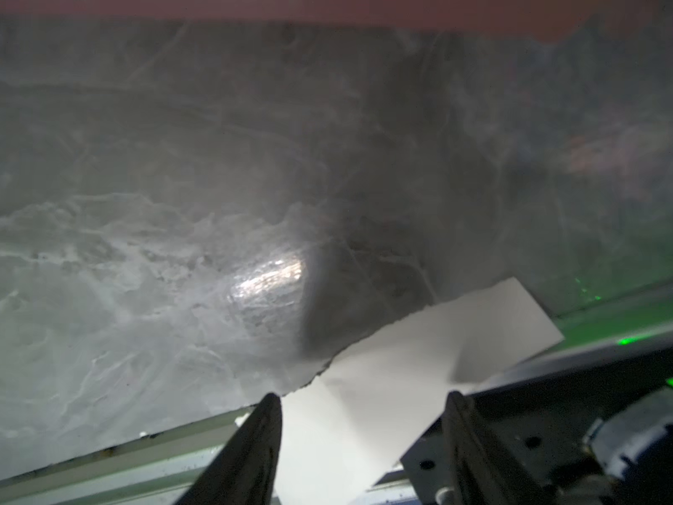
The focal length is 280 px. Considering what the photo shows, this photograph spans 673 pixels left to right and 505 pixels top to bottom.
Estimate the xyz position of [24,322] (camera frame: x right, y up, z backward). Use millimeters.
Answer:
(-129, -27, -128)

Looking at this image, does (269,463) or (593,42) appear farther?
(269,463)

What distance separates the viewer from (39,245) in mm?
111

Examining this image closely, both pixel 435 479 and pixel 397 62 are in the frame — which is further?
pixel 435 479

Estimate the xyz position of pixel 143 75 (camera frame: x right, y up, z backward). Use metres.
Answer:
(-0.057, 0.049, -0.087)

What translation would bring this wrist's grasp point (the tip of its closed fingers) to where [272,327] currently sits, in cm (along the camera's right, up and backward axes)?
(-3.3, 2.0, -2.3)

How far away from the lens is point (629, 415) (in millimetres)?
95

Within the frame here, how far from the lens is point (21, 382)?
14.4 centimetres

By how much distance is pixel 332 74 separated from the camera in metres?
0.082

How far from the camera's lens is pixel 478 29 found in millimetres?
75

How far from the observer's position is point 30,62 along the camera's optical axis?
0.289 ft

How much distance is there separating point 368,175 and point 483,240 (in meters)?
0.047

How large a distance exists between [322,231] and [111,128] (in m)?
0.073

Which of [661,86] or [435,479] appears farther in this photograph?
[435,479]

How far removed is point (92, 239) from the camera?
10.9cm

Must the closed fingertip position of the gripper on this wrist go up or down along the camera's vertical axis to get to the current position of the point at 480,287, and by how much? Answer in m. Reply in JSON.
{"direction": "up", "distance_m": 0.036}

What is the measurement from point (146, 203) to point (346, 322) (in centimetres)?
8.3

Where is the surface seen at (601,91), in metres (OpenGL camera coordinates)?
(0.078, 0.044, -0.076)

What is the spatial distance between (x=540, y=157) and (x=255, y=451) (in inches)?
4.76

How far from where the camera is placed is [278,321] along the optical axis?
0.117 metres

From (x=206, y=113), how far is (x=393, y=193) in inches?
2.50

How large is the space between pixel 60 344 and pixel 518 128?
19.5cm

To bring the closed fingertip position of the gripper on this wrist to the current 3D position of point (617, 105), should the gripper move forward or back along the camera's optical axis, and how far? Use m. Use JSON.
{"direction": "back", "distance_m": 0.019}

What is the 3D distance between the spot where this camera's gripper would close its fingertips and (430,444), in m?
0.050

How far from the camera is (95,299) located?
11.9 cm
